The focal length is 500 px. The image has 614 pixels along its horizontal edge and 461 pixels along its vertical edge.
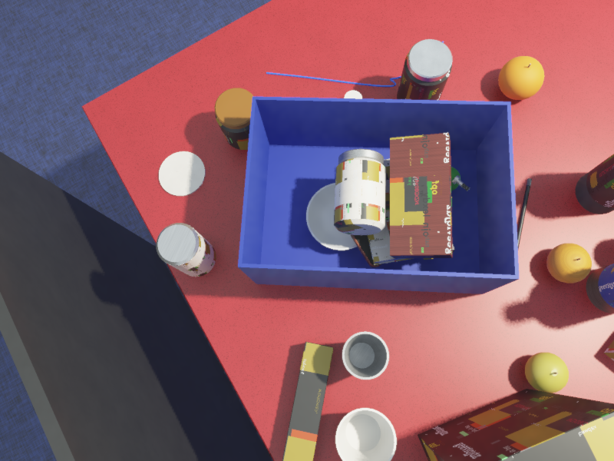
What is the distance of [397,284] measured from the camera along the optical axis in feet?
2.557

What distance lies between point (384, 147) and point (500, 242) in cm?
27.6

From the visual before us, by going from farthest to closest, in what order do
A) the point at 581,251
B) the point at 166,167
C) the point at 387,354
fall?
the point at 166,167 > the point at 581,251 > the point at 387,354

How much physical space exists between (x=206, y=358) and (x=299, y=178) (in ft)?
2.900

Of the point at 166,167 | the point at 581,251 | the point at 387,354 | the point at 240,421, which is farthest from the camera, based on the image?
the point at 240,421

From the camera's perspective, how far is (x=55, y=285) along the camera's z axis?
85.9cm

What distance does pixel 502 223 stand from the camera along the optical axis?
2.406ft

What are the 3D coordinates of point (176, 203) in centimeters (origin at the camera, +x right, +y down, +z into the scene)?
(-23.5, -4.9, 90.3)

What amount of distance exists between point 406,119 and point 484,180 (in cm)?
17.0

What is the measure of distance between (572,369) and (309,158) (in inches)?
21.87

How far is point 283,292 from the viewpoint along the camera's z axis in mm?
854

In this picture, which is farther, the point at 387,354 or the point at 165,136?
the point at 165,136

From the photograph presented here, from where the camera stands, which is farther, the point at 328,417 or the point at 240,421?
the point at 240,421

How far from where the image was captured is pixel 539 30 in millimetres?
947

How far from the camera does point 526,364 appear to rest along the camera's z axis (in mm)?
779

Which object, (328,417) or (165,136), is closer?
(328,417)

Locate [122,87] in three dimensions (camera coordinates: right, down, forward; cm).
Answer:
(-35.4, -27.5, 96.5)

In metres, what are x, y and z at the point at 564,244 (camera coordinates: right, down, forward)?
(0.412, 0.023, 0.804)

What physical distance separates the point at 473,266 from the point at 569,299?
0.161 meters

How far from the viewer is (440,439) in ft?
2.285

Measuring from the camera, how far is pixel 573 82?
0.918m

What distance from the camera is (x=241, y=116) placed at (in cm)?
82.8

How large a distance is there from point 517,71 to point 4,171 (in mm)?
935
